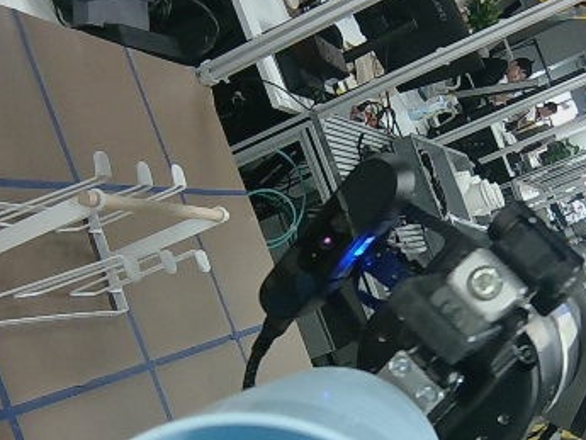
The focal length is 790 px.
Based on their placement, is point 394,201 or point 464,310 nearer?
point 464,310

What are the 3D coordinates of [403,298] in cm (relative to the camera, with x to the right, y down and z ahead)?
(3.7, 2.6, 26.5)

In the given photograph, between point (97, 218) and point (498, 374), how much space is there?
0.81 meters

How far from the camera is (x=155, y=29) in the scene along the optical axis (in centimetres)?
142.5

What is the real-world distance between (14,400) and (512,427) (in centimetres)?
62.6

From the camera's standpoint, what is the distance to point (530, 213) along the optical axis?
25.7 centimetres

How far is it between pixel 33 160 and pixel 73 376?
0.859 feet

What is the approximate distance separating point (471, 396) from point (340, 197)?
0.10m

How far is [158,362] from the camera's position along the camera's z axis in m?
1.02

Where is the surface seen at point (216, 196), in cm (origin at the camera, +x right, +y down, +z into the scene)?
(-12.6, -3.9, 135.6)

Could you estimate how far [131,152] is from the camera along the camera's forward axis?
1.17m

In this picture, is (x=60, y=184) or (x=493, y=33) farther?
(x=493, y=33)

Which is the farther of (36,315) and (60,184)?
(60,184)

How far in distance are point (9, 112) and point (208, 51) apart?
0.58 metres

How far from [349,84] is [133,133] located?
145.2cm

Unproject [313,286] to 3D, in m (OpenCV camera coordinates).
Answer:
(0.009, 0.029, 0.342)

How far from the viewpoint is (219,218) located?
93.5cm

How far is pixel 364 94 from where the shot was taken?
82.64 inches

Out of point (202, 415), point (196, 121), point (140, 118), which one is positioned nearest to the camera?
point (202, 415)

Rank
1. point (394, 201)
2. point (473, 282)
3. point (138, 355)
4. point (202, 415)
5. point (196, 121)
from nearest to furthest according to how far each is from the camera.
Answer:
point (202, 415), point (473, 282), point (394, 201), point (138, 355), point (196, 121)

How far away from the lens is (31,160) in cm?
96.9

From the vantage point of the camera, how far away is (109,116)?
116.1 cm

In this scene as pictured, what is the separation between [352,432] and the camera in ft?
0.46
